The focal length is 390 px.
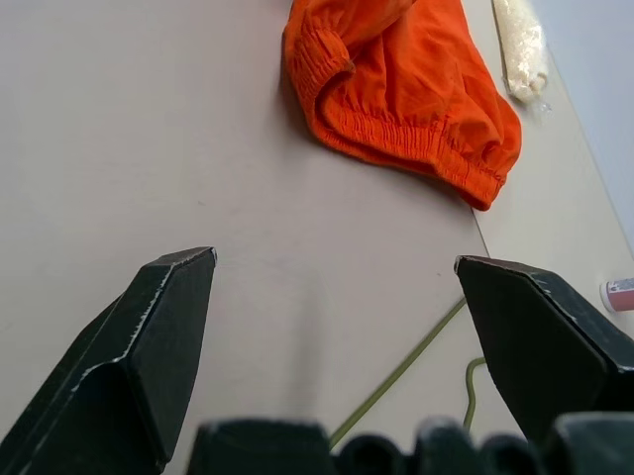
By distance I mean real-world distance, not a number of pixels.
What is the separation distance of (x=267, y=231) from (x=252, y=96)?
8.0cm

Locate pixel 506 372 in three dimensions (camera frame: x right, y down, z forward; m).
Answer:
(0.039, 0.028, 0.079)

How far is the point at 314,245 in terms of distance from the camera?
8.21 inches

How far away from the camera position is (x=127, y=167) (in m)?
0.161

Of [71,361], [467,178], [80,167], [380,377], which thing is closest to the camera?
[71,361]

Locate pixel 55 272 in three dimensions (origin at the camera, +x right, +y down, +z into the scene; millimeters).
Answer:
(-88, 13, 133)

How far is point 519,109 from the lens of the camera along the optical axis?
0.468 meters

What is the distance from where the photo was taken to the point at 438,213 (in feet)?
0.960

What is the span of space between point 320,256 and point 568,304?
14.8cm

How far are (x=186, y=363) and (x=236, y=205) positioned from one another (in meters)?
0.119

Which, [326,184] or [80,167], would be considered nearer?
[80,167]

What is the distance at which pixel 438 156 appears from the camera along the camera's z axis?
0.275 meters

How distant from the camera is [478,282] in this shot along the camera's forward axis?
9.2 cm

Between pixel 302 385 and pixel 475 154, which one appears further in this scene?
pixel 475 154

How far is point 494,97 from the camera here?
1.019ft

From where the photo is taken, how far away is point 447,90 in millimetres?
272

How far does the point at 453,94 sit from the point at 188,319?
0.861 ft

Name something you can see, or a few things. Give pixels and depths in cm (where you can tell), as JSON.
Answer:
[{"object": "waistband", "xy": [416, 139], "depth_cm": 26.6}, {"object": "hanger wire", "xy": [397, 376]}]
